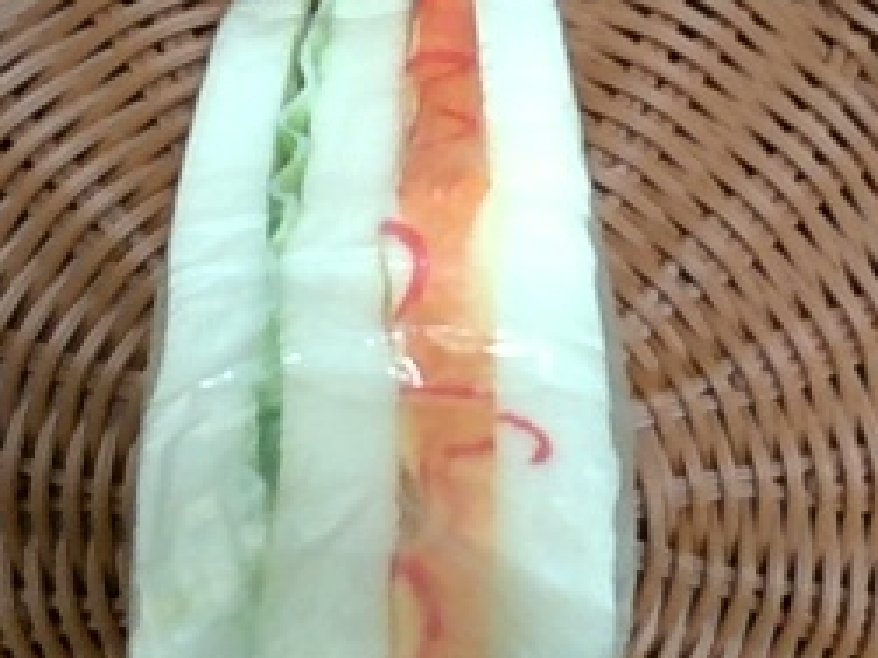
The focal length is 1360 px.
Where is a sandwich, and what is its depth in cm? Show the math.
Position in the image: (379, 537)
Opposite edges: (134, 532), (631, 532)
Apparent size = 631 - 134 = 497 px
Real size: about 4.8 cm
Depth = focal length * real size / apparent size = 1360 * 4.8 / 497 = 13.1 cm
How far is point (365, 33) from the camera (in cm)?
15.7
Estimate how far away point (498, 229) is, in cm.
14.0
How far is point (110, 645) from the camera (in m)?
0.221
